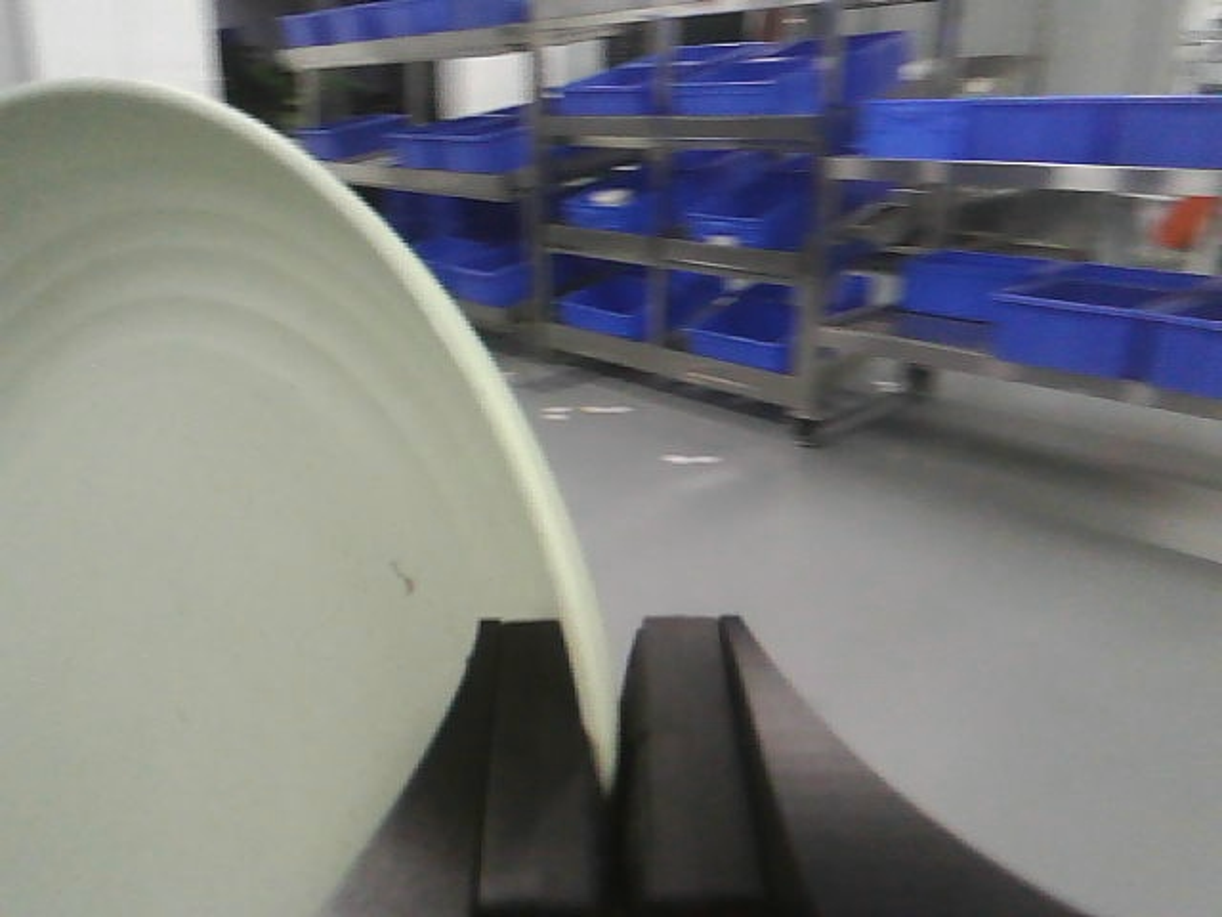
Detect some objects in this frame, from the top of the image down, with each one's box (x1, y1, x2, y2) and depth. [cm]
- blue plastic bin: [1107, 96, 1222, 168], 213.6 cm
- blue plastic bin: [964, 97, 1117, 164], 242.3 cm
- blue plastic bin: [855, 99, 968, 160], 264.0 cm
- blue plastic bin: [903, 250, 1064, 323], 287.1 cm
- blue plastic bin: [995, 264, 1207, 378], 227.0 cm
- blue plastic bin: [1146, 283, 1222, 399], 213.1 cm

